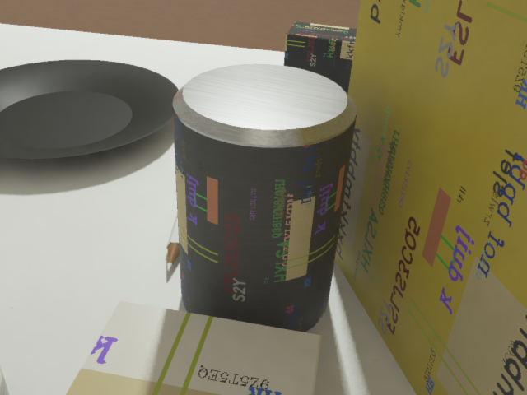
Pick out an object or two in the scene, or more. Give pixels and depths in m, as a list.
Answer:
- plate (79, 107): 0.452 m

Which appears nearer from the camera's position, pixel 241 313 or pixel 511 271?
pixel 511 271

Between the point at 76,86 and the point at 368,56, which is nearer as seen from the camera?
the point at 368,56

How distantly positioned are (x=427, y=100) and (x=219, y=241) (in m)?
0.096

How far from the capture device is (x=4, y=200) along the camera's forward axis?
344 millimetres

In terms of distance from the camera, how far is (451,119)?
19.0 centimetres

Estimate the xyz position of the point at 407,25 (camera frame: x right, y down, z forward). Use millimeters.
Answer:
(54, -65, 210)

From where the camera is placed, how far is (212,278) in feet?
0.774

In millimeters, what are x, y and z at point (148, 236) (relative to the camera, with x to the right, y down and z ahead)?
(-66, 22, 321)

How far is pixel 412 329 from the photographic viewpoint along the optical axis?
0.233m

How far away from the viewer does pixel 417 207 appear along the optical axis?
0.218 m

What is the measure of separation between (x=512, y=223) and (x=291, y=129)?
7.8 cm

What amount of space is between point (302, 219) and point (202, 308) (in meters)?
0.068

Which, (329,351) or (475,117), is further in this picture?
(329,351)

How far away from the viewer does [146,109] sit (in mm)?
441

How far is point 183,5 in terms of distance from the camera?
148.40 inches

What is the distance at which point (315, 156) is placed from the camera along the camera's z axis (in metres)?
0.204

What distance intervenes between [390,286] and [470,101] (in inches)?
3.90
